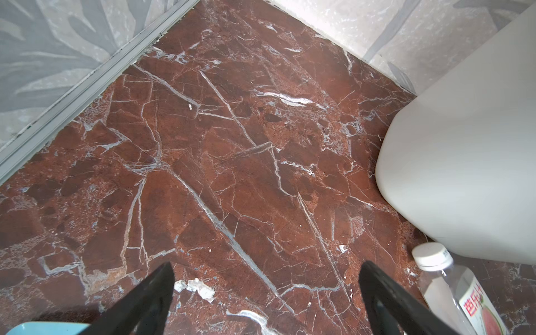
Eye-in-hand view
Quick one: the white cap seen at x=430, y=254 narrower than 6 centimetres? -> Yes
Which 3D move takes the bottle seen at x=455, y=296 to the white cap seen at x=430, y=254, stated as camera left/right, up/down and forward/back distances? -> Left: 0.7 centimetres / up: 3.6 centimetres / forward: 2.5 centimetres
